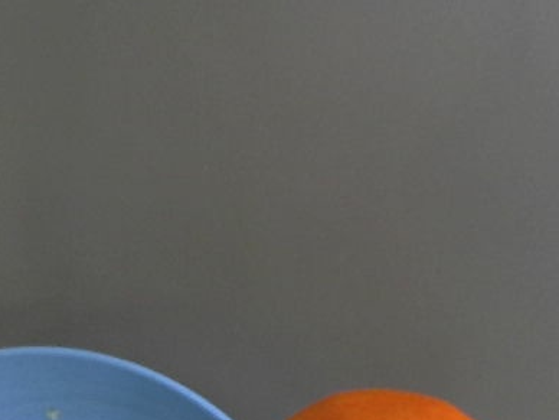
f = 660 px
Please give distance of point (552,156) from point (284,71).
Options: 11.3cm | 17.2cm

11.3cm

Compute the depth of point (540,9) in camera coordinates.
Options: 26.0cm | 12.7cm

26.0cm

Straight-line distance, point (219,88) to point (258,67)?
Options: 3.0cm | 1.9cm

1.9cm

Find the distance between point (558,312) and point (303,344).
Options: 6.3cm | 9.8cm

9.8cm

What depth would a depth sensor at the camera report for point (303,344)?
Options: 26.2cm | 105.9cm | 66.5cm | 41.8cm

26.2cm

